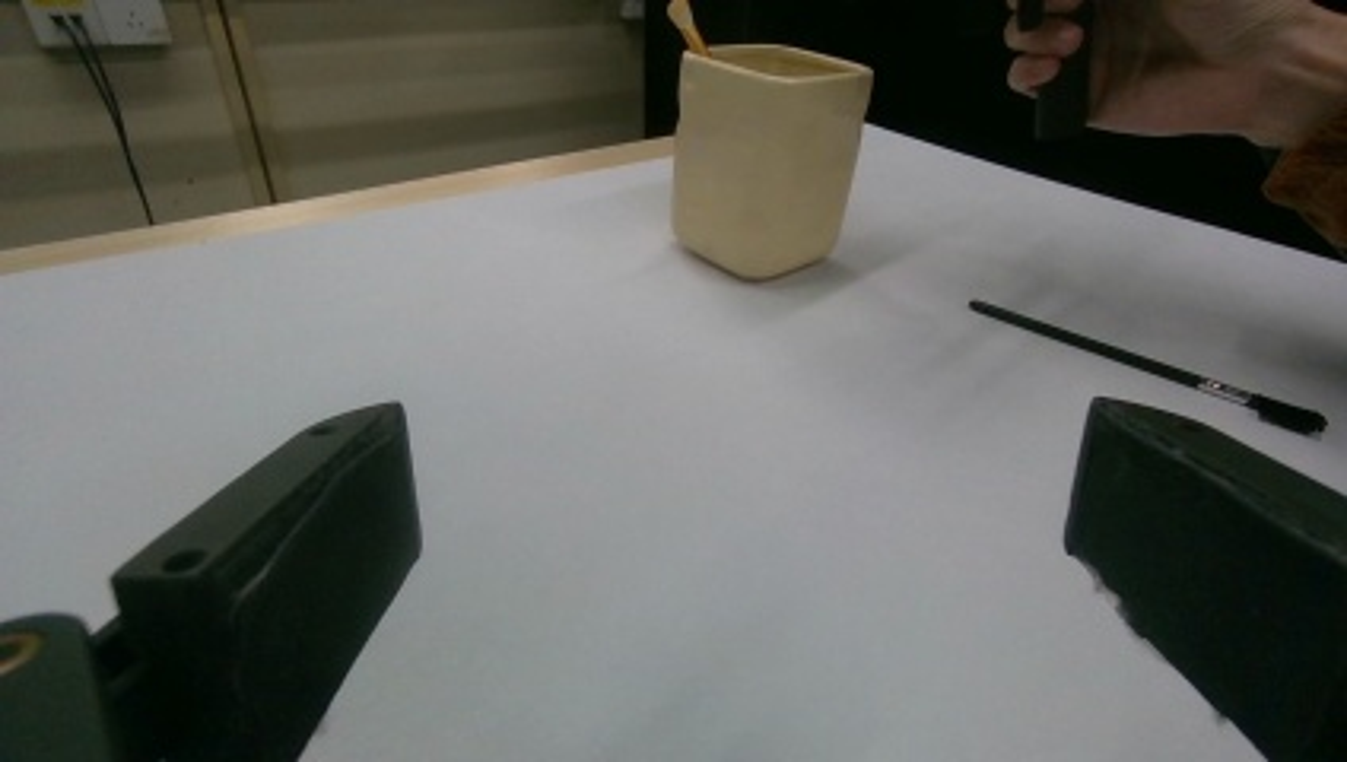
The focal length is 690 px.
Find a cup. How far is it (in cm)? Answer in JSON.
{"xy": [770, 157], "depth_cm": 34.7}
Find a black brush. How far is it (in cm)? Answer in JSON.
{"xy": [1145, 369], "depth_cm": 34.4}
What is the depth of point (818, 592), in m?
0.216
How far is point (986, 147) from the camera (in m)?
1.048
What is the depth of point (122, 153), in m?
1.167
